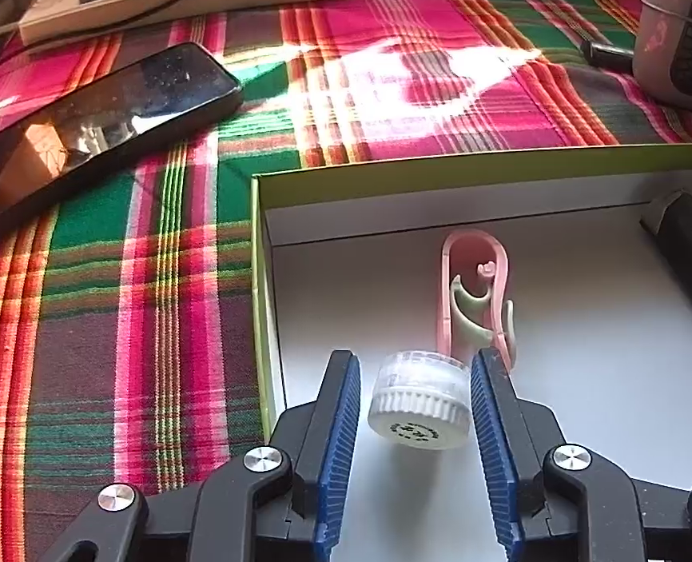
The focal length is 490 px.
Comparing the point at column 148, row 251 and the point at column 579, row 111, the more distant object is the point at column 579, row 111.
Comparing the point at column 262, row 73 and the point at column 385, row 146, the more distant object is the point at column 262, row 73.
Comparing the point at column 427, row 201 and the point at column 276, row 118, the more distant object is the point at column 276, row 118.
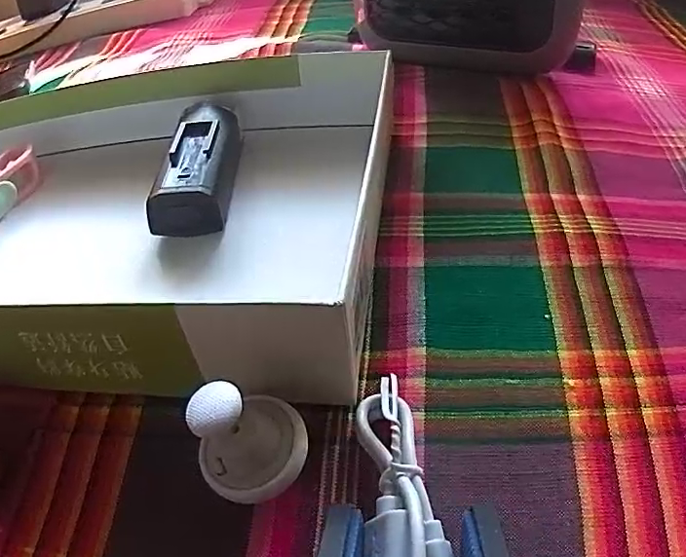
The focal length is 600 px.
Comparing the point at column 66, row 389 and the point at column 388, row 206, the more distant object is the point at column 388, row 206.
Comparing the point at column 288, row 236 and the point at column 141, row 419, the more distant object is the point at column 288, row 236.
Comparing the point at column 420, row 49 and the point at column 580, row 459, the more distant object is the point at column 420, row 49.
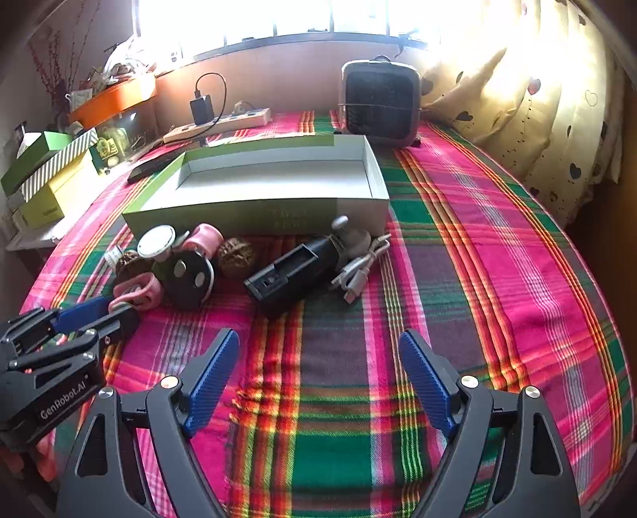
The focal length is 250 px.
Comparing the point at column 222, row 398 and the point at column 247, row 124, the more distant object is the point at column 247, row 124.
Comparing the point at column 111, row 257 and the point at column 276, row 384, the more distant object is the point at column 111, row 257.
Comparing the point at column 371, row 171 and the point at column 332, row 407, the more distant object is the point at column 371, row 171.
